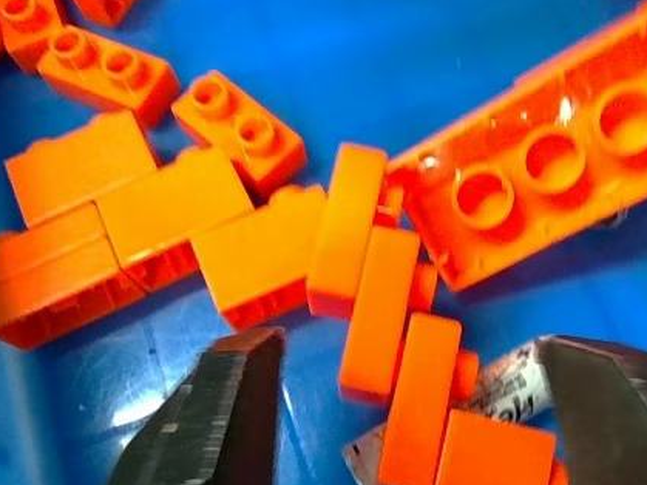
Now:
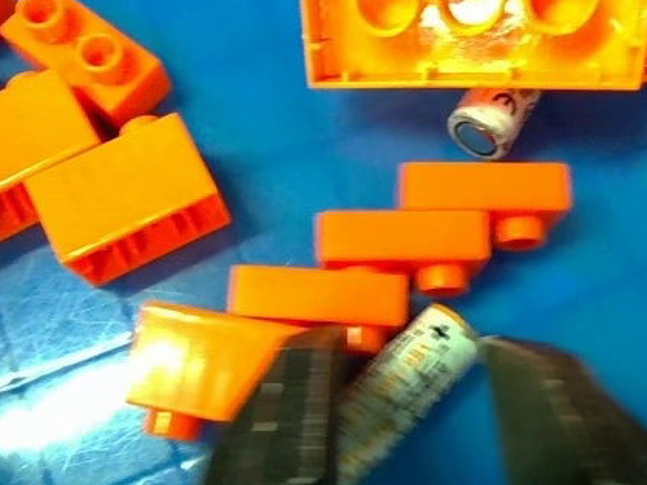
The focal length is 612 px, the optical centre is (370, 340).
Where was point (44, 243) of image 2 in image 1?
[195, 291]
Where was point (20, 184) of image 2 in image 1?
[187, 242]
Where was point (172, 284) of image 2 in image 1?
[301, 333]
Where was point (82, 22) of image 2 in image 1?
[240, 104]
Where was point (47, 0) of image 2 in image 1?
[214, 86]
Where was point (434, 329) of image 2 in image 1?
moved
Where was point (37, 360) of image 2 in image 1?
hidden
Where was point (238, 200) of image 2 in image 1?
hidden
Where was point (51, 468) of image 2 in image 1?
out of view
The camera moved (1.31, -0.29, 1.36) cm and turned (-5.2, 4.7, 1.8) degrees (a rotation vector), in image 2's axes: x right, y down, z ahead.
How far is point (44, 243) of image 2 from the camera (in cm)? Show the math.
In image 1: (195, 291)
Lens distortion: small
Corrected for the turn = (195, 291) rotated by (5.2, -4.7, -1.8) degrees = (134, 239)
Parallax in x = 134 - 44 = 90 px
Pixels from centre = 134 - 370 = -236 px
Depth = (focal length * move right - pixels from centre * move ahead) / parallax = (612 * 1.31 - (-236) * 1.36) / 90 = (801.72 - (-320.96)) / 90 = 1122.68 / 90 = 12.5 cm
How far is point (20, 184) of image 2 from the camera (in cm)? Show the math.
In image 1: (187, 242)
Lens distortion: small
Corrected for the turn = (187, 242) rotated by (5.2, -4.7, -1.8) degrees = (123, 187)
Parallax in x = 123 - 20 = 103 px
Pixels from centre = 123 - 370 = -247 px
Depth = (focal length * move right - pixels from centre * move ahead) / parallax = (612 * 1.31 - (-247) * 1.36) / 103 = (801.72 - (-335.92)) / 103 = 1137.64 / 103 = 11.0 cm
